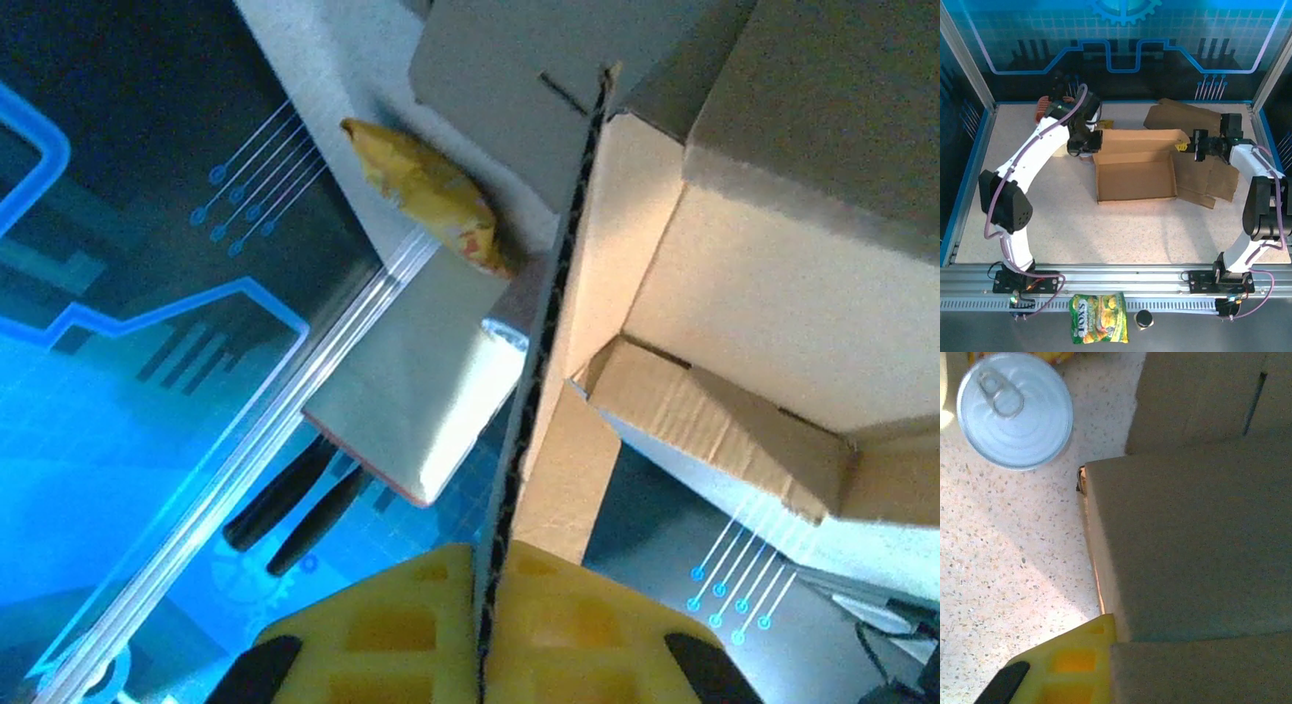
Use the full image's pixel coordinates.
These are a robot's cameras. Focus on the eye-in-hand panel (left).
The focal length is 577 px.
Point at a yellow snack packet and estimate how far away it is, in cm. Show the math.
Location: (427, 191)
Edge pixels: (345, 120), (503, 247)
Apparent size = √((503 − 345)² + (247 − 120)²) = 203 px
Real size ≈ 13.3 cm
Depth = focal length × real size ÷ apparent size = 577 × 13.3 ÷ 203 = 37.8 cm
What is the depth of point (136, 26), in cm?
37.7
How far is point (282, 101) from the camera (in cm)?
52.4
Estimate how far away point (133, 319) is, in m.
0.539
